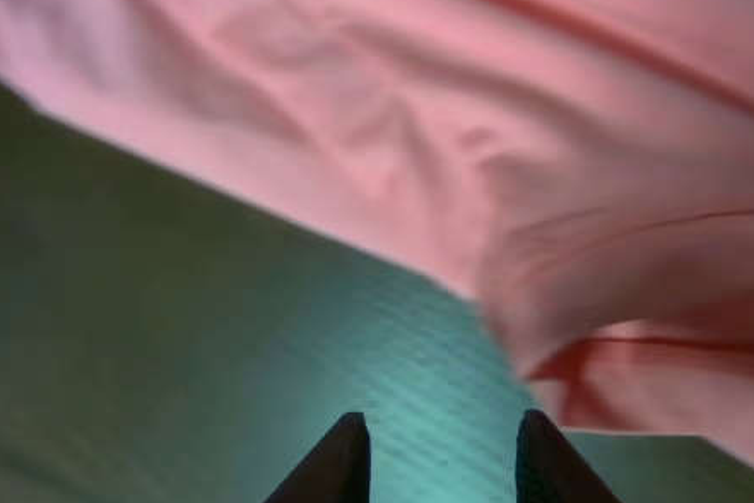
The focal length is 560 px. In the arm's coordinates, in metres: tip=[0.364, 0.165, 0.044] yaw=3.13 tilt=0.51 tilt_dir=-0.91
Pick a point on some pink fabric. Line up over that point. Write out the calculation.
Pink fabric: at (650, 136)
Going straight down, the gripper lands at: (512, 377)
Offset right in the image ≈ 0.033 m
Offset up in the image ≈ 0.061 m
Image right, in the arm's axes = (cos(yaw), sin(yaw)) = (cos(3.13), sin(3.13)) = (-1.000, 0.012)
Image up, in the arm's axes = (-sin(yaw), cos(yaw)) = (-0.012, -1.000)
Move = offset right × image right + offset up × image up = 0.033 × (-1.000, 0.012) + 0.061 × (-0.012, -1.000) = (-0.034, -0.061) m
New position = tip + move = (0.364, 0.165) + (-0.034, -0.061) = (0.330, 0.104) m
Length of the move = √((-0.034)² + (-0.061)²) = 0.070 m
Lined up already (within 0.02 m)? 0.070 ≥ 0.02, so no
